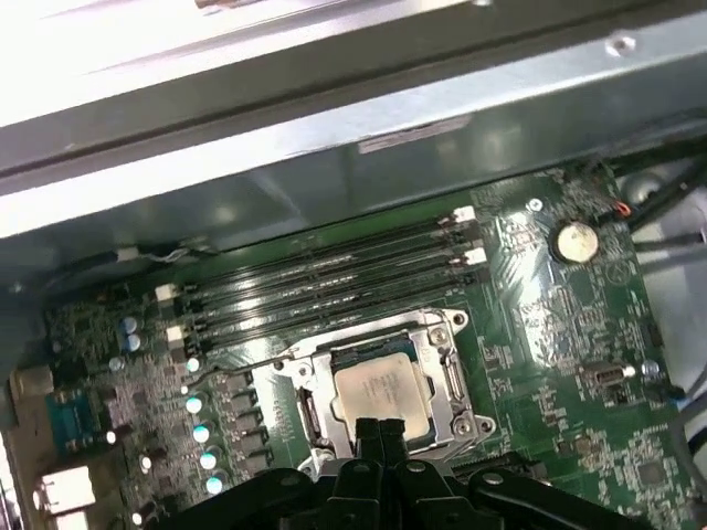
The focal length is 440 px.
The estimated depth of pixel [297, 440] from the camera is 0.222 m.
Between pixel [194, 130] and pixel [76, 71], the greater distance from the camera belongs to pixel [76, 71].
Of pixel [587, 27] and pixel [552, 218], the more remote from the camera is pixel [552, 218].
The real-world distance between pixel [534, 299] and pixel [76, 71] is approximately 0.286 m.
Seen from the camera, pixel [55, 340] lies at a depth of 0.221 m.
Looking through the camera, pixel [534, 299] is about 0.221 m away.
